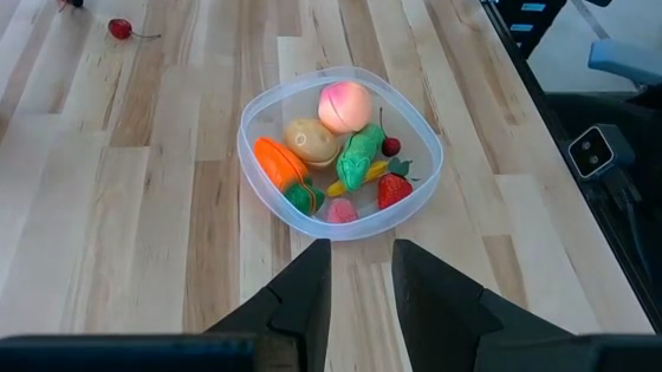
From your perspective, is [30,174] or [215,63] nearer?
[30,174]

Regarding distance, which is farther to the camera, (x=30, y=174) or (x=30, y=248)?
(x=30, y=174)

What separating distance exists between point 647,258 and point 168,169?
47.7 cm

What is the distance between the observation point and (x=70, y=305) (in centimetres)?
29.2

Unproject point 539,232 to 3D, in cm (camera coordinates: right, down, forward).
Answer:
(21.1, 4.7, 38.2)

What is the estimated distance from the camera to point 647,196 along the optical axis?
1.264 feet

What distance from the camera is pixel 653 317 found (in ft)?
1.134

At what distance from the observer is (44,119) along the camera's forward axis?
0.384 meters

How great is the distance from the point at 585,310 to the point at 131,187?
43.1 centimetres

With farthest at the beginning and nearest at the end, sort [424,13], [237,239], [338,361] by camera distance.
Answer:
[424,13] → [237,239] → [338,361]

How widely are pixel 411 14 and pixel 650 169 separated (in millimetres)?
365

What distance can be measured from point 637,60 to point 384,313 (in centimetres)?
58.5

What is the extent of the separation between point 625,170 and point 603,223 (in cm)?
5.9

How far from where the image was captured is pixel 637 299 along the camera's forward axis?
0.354 metres

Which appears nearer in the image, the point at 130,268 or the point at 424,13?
the point at 130,268

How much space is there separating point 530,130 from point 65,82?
53.3 cm

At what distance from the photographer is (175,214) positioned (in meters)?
0.345

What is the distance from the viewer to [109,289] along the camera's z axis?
0.302 meters

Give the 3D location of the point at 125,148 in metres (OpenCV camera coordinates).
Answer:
(-0.202, -0.037, 0.377)

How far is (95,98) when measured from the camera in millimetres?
407

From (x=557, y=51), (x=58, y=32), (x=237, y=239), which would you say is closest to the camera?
(x=237, y=239)

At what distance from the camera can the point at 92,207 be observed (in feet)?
1.110

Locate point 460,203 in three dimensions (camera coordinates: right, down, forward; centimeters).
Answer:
(13.2, 1.8, 39.0)
